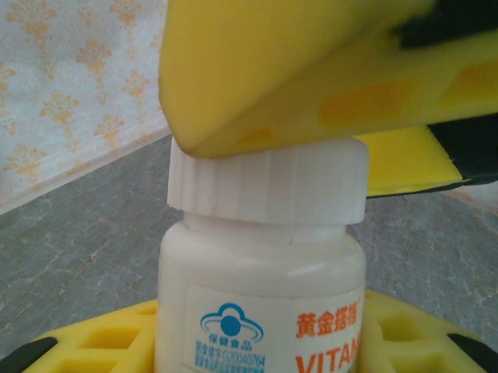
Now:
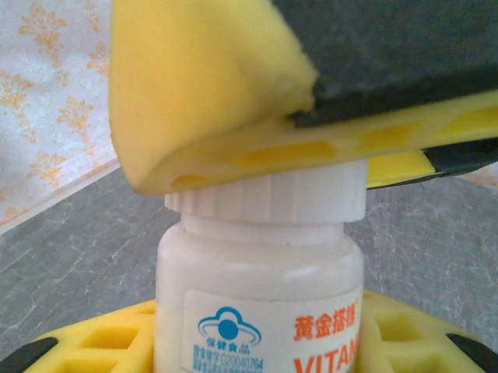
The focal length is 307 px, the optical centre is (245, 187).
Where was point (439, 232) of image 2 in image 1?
[419, 243]
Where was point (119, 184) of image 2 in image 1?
[101, 183]
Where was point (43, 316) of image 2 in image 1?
[11, 317]
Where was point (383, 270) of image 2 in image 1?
[366, 277]
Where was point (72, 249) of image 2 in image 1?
[48, 247]
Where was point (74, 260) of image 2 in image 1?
[49, 259]
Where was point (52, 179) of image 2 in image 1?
[30, 174]
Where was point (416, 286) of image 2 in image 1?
[399, 294]
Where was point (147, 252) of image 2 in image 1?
[129, 252]
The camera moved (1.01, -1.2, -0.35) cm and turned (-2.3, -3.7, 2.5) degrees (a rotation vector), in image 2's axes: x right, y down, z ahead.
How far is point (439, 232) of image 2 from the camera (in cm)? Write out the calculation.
Match in image 1: (419, 243)
Lens distortion: small
Corrected for the turn = (419, 243) rotated by (2.3, 3.7, -2.5) degrees = (447, 224)
Disparity in x = 447 - 439 = 8 px, too small to triangulate
Depth by eye ≈ 43.6 cm
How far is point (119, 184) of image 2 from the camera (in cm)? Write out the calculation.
Match in image 1: (101, 183)
Lens distortion: small
Corrected for the turn = (101, 183) rotated by (2.3, 3.7, -2.5) degrees = (124, 177)
Disparity in y = 177 - 184 = -7 px, too small to triangulate
Depth by eye ≈ 49.9 cm
